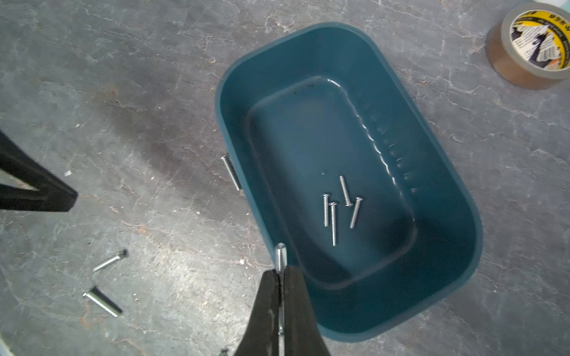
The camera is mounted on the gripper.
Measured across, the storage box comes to 16.7cm.
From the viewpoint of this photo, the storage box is 18.0cm away.
